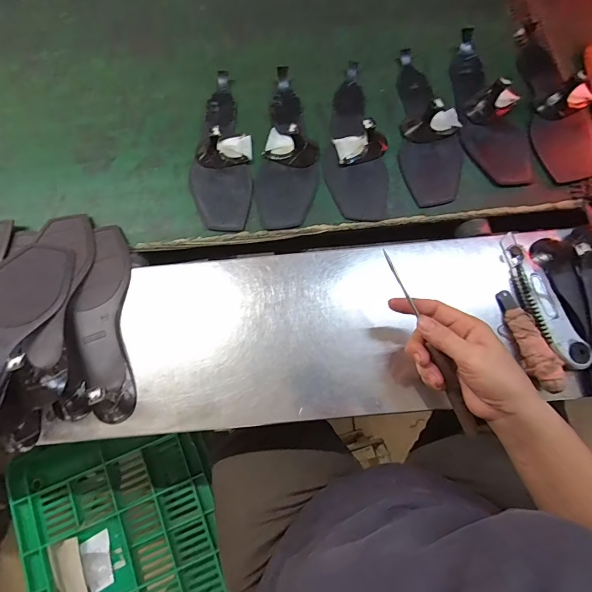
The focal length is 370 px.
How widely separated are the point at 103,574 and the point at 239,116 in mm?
724

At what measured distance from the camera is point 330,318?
444 millimetres

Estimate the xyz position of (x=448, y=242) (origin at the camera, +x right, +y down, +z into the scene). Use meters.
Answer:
(0.188, -0.066, 0.474)

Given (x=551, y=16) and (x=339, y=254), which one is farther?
(x=551, y=16)

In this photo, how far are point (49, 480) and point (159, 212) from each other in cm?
47.9

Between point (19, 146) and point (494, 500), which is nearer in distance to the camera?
point (494, 500)

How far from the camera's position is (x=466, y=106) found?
1.805 feet

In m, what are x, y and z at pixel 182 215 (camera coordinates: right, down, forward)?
(-0.155, -0.110, 0.500)

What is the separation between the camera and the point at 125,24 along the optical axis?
1.951 feet

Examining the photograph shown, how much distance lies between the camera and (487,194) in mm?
512

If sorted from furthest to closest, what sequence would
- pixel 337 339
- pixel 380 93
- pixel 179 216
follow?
pixel 380 93
pixel 179 216
pixel 337 339

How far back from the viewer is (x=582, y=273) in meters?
0.446

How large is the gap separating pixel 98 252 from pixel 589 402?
59.8 cm

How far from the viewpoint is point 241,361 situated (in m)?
0.432

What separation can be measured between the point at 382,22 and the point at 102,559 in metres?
0.953

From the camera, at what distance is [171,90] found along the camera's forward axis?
0.552 meters

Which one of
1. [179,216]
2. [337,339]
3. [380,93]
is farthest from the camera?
[380,93]

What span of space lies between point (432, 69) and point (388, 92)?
0.237 ft

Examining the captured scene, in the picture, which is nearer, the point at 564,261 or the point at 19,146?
the point at 564,261

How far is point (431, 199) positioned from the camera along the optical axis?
503 millimetres

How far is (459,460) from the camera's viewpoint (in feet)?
1.537

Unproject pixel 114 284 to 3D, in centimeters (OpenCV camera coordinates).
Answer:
(-22.2, -1.4, 44.9)

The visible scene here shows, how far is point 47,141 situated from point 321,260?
44.6 cm
